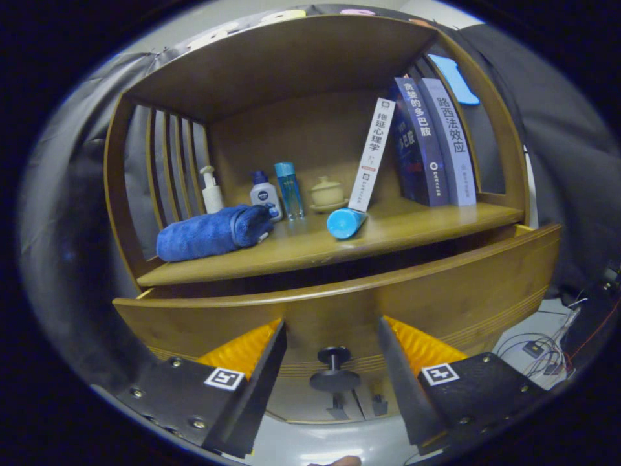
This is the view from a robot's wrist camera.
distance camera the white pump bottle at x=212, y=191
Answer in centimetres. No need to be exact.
It's roughly 44 centimetres from the lens.
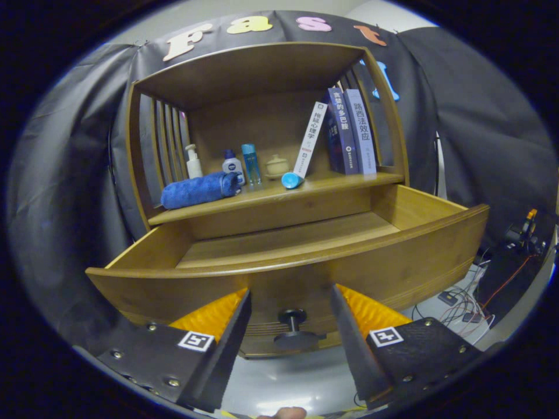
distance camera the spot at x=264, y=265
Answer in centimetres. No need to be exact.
It's roughly 13 centimetres from the lens.
